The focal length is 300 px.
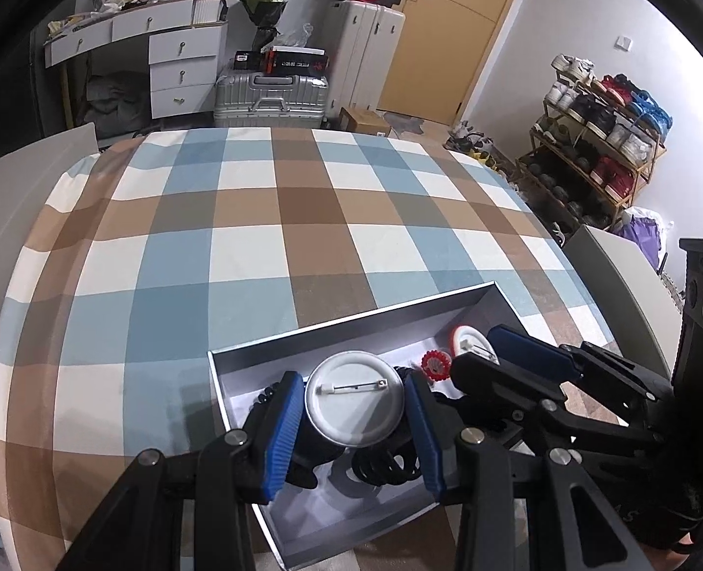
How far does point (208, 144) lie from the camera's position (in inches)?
13.44

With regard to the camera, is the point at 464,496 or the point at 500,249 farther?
the point at 500,249

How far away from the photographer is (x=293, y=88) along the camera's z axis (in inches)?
40.26

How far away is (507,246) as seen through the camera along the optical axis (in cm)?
34.6

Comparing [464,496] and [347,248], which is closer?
[464,496]

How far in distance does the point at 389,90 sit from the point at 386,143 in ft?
5.78

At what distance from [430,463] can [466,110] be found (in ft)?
8.27

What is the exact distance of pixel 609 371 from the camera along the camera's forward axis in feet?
0.36

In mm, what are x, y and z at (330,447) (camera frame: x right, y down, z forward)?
(-10, 73, 122)

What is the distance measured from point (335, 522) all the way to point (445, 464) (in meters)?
0.11

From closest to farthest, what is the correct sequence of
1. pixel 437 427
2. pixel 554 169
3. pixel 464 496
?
pixel 464 496 < pixel 437 427 < pixel 554 169

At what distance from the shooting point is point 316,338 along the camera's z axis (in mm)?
146

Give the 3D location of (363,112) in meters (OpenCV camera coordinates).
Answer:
(0.056, -0.851, 1.302)

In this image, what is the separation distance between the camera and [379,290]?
0.25 metres

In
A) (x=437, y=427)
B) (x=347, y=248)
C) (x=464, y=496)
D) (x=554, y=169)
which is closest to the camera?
(x=464, y=496)

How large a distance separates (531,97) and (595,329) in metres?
1.93

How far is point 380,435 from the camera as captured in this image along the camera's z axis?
0.11 metres

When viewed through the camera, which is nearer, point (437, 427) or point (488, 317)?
point (437, 427)

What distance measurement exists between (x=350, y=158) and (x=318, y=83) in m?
0.94

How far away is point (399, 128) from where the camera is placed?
5.613ft

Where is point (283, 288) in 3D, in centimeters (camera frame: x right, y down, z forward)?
(-5.1, 0.2, 22.5)

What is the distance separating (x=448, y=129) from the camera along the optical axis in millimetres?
2017

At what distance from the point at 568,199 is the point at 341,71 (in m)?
1.25
